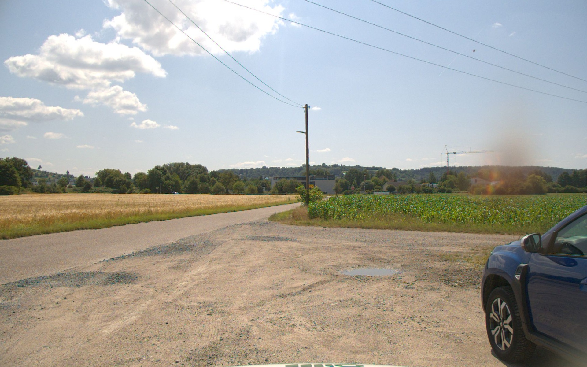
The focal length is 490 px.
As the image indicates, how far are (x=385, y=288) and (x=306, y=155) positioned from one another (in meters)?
33.1

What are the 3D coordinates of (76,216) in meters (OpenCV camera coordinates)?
(-9.21, 1.43, 20.52)

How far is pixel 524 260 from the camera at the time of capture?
4.56 meters

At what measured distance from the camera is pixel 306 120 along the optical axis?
41.1 m

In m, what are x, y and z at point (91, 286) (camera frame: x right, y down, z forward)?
(-3.33, 1.63, 7.94)

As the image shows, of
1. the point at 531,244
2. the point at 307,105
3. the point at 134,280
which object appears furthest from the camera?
the point at 307,105

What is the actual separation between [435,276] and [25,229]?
532 inches

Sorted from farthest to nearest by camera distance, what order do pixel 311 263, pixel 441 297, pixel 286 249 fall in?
pixel 286 249, pixel 311 263, pixel 441 297

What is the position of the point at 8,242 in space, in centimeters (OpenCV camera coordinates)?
(-808, 165, 1375)

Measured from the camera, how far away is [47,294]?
725 cm

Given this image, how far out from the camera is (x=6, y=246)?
12901 mm

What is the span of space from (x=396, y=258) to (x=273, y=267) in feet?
10.3

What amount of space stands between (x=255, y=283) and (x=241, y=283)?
246 mm

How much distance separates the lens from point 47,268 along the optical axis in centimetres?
978

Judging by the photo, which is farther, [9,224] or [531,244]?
[9,224]

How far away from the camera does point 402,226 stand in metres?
19.0

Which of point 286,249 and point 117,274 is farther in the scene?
point 286,249

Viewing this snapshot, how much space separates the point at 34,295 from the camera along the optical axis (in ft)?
23.6

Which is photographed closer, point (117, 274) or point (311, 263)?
point (117, 274)

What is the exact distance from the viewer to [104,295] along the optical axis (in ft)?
24.5

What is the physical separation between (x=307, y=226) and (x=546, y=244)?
55.5ft

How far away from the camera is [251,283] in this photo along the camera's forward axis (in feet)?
27.9

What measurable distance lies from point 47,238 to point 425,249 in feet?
37.2
